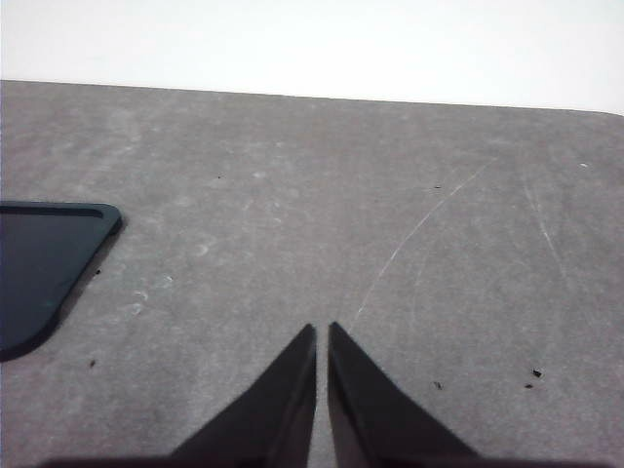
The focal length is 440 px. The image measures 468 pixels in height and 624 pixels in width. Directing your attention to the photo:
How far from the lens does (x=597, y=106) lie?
689 millimetres

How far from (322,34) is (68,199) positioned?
42.1 centimetres

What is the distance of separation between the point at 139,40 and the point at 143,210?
38.4 cm

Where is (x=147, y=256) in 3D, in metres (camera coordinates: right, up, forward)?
(-0.131, -0.019, 0.335)

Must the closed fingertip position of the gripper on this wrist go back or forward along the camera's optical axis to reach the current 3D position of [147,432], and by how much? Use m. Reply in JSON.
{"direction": "forward", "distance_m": 0.095}

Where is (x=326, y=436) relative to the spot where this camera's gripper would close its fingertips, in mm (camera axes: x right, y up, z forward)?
(2, -73, 99)

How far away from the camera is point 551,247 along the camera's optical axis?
1.248ft

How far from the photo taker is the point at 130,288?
0.305 meters

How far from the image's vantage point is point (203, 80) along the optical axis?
0.680 metres

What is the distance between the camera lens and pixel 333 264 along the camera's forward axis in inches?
13.44

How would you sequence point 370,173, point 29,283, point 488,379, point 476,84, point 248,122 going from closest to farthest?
point 488,379
point 29,283
point 370,173
point 248,122
point 476,84

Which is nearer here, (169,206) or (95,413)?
(95,413)

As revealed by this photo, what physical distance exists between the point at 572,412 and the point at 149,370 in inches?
9.30

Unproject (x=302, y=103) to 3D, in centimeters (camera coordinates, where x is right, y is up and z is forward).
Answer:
(-2.6, 19.7, 67.1)

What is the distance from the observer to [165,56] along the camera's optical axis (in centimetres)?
66.0

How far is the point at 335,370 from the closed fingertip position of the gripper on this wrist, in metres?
0.027

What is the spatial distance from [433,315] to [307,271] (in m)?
0.096

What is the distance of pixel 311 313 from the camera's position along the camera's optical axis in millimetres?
295

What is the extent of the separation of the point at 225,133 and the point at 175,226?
0.713ft

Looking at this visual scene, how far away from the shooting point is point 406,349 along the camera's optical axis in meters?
0.274

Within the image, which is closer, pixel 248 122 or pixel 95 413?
pixel 95 413

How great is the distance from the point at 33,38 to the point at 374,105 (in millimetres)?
516

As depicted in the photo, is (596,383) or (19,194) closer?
(596,383)

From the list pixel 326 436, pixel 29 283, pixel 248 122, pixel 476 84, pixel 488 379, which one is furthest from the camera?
pixel 476 84

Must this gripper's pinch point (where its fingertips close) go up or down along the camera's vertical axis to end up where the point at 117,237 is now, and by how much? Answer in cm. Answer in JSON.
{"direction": "up", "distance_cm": 2.6}

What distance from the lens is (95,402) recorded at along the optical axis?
231mm

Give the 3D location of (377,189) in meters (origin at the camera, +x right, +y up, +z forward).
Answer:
(0.059, 0.044, 0.450)
